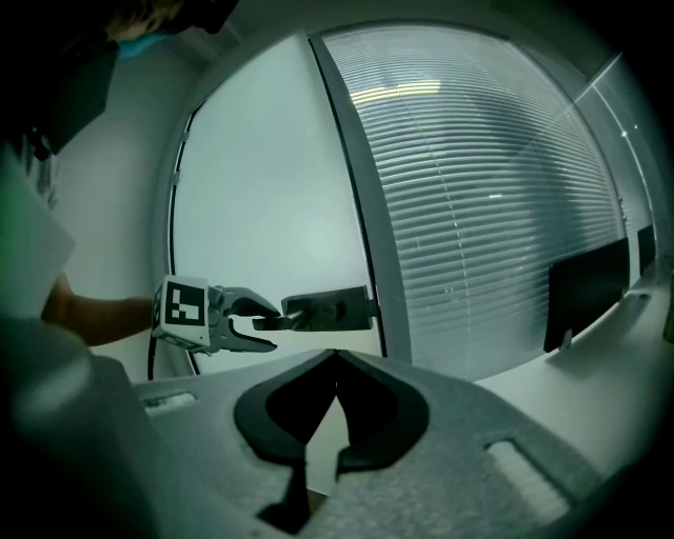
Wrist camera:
pixel x=288, y=278 / pixel x=289, y=174 distance (mm): 281
pixel x=379, y=222 distance to camera (mm): 329
camera depth of pixel x=289, y=174 (mm): 383
viewer distance to pixel x=356, y=255 (mm): 345
sensor-to-pixel x=435, y=241 distance (mm): 307
camera depth of pixel x=425, y=198 (mm): 309
distance camera to pixel x=342, y=232 (mm): 351
pixel x=288, y=278 camera depth (mm): 389
